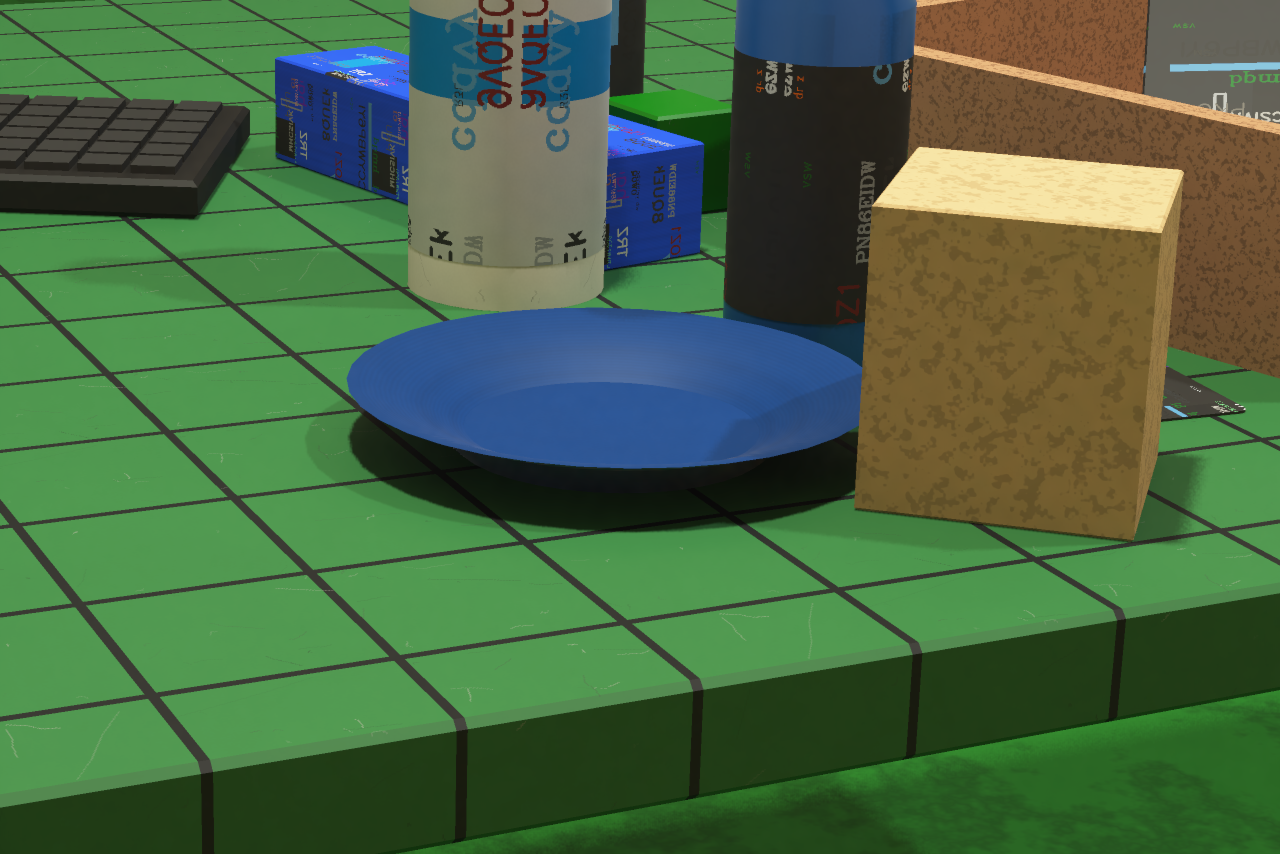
The camera is separated from the plate at (x=610, y=395) by 851 millimetres.
The camera is separated from pixel (x=1202, y=66) by 1025 millimetres.
The camera is separated from pixel (x=572, y=162) by 938 millimetres.
The camera is separated from the box at (x=1017, y=341) by 751 millimetres.
The camera is separated from pixel (x=1147, y=403) by 754 millimetres.
The camera is separated from pixel (x=1170, y=390) by 884 millimetres.
